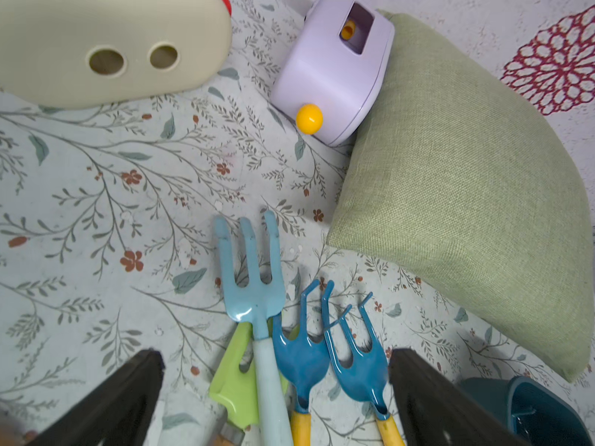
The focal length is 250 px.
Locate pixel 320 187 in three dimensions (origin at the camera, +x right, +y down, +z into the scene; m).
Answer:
(0.028, -0.043, 0.328)

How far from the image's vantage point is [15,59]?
0.504 feet

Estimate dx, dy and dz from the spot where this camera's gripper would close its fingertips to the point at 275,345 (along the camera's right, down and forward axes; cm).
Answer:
(-1.5, 5.4, 13.0)

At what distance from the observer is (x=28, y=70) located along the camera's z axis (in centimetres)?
16.3

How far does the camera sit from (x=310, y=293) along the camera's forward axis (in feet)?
0.897

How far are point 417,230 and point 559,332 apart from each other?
0.198 m

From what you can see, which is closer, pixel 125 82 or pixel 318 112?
pixel 125 82

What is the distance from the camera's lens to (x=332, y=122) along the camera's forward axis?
0.949 ft

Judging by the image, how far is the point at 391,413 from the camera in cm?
27.5

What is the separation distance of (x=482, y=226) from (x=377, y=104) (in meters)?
0.171

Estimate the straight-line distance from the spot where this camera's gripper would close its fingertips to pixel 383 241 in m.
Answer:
0.157

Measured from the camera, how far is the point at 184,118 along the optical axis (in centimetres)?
26.7

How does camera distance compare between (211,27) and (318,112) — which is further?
(318,112)

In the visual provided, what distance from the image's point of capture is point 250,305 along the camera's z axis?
0.220 m

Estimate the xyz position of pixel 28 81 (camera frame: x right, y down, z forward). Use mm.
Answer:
(-197, -98, 169)

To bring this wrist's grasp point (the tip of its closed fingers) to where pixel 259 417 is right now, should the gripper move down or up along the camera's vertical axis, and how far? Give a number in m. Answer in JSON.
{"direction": "down", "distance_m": 0.096}

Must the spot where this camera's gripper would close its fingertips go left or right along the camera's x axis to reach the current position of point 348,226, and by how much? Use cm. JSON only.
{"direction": "right", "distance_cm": 4.9}

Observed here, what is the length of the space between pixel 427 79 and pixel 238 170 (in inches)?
9.84

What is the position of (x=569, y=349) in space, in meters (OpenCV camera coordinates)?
(0.287, 0.126, 0.284)

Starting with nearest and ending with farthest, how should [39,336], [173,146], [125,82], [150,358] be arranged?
[150,358] → [39,336] → [125,82] → [173,146]

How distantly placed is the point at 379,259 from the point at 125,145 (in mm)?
310

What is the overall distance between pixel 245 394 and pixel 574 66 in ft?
2.122

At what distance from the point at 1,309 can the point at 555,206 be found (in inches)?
19.09

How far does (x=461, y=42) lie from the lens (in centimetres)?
43.5

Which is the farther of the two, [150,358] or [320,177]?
[320,177]

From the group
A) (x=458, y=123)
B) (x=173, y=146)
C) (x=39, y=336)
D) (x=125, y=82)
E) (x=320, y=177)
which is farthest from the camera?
(x=320, y=177)

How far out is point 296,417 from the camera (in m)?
0.215
